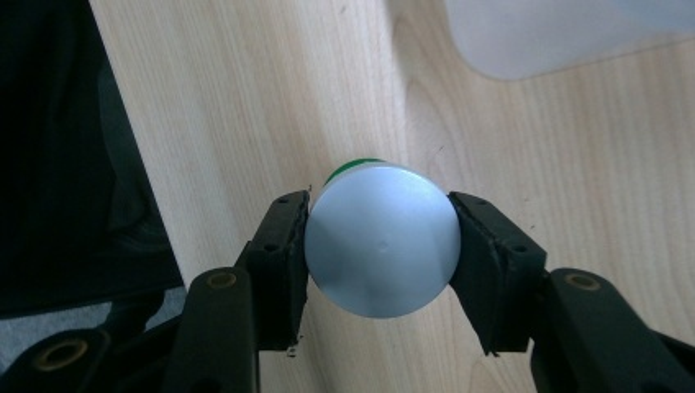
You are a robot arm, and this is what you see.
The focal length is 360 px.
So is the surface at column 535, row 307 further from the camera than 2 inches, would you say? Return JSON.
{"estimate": true}
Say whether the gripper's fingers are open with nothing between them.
No, they're holding something.
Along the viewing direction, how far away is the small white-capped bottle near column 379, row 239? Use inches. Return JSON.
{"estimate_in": 3.4}
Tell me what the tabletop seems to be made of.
It seems to be made of light-coloured wood or a wood-look laminate.
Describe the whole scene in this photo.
A black two-fingered gripper is holding a round object with a silvery-grey top, seen from above, with a bit of green showing behind it. Below it is a light wood-grain surface, with part of a translucent whitish object at the top right. Dark material and a patch of grey floor are visible on the left.
